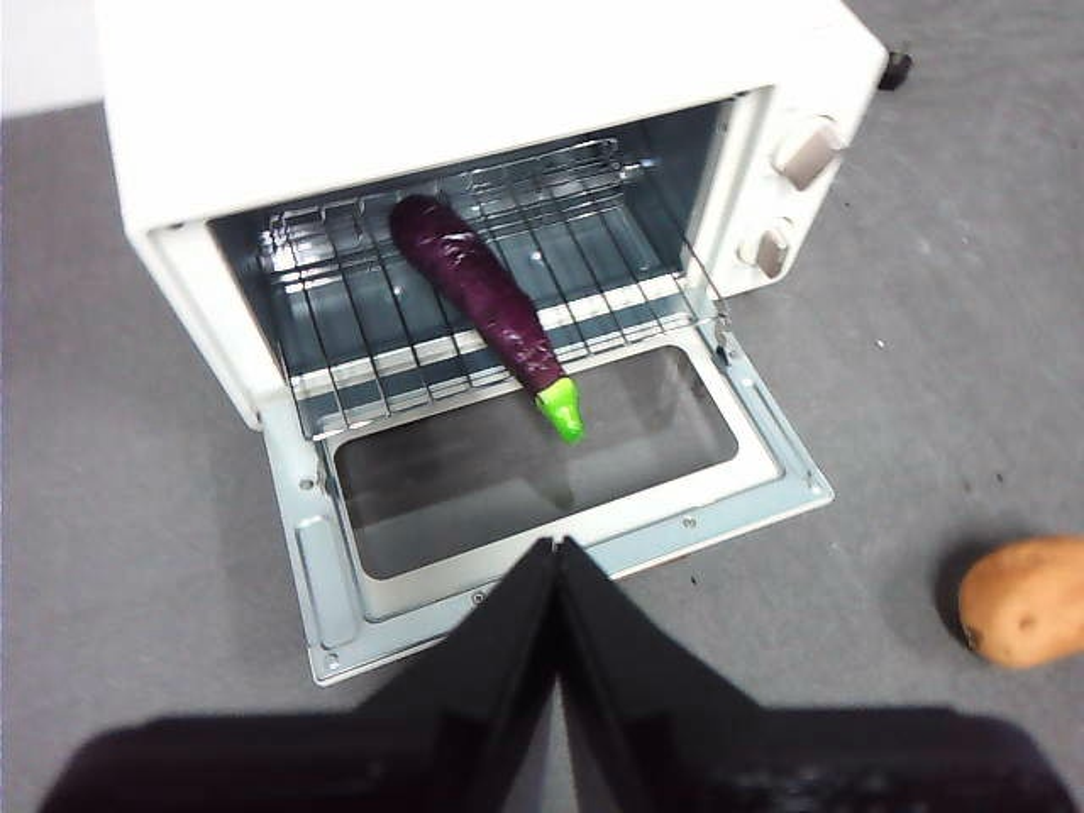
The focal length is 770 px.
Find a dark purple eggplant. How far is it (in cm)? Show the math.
Location: (478, 292)
Edges: (401, 200), (578, 403)
Size in pixels = √((578 − 401)² + (403 − 200)²) = 269 px
Real size ≈ 15.2 cm
Depth = focal length × real size ÷ size in pixels = 770 × 15.2 ÷ 269 = 43.5 cm
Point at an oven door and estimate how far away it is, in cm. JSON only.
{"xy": [525, 492], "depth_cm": 47.6}
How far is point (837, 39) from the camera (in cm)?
37.6
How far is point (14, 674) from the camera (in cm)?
41.0
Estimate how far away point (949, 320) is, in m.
0.556
